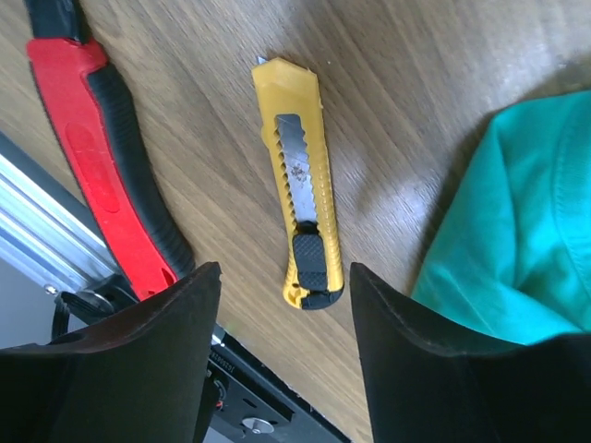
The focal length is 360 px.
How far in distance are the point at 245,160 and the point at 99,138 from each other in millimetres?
59

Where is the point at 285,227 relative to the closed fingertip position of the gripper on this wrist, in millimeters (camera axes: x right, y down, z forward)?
(0, -18, 28)

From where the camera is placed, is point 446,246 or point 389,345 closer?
point 389,345

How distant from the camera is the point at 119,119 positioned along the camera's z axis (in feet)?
0.475

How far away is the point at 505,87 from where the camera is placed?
0.385 ft

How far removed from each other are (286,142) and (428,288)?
0.281ft

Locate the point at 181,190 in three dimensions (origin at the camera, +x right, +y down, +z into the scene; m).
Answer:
(-0.057, -0.017, 0.177)

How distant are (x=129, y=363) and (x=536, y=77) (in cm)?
13.9

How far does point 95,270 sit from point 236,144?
0.157 meters

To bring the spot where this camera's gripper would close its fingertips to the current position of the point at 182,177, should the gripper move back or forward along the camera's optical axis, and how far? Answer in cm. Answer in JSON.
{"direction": "forward", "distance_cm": 2.2}

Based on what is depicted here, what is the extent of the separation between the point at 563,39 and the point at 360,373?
0.215 metres

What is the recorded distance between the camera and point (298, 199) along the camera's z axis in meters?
0.155

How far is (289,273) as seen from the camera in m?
0.185

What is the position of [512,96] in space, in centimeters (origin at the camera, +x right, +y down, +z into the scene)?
(7.1, -4.3, 11.9)

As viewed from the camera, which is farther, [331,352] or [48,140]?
[331,352]

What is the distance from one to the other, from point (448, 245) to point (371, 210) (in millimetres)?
37

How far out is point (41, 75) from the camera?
135mm

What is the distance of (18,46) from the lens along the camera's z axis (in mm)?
146

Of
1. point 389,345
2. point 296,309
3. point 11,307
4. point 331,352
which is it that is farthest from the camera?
point 11,307

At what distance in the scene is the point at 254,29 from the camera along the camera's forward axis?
12.3 centimetres

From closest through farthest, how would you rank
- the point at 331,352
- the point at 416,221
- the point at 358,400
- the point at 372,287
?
the point at 372,287 < the point at 416,221 < the point at 331,352 < the point at 358,400

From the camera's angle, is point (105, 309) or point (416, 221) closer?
point (416, 221)

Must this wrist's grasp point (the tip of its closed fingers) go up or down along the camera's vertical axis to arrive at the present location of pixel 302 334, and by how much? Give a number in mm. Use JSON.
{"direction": "down", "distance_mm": 52}

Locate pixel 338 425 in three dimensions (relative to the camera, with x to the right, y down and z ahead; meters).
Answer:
(0.035, 0.172, 0.311)

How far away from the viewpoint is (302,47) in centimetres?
12.3

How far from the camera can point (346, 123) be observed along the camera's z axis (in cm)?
13.7

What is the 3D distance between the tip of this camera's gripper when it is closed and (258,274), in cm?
5.9
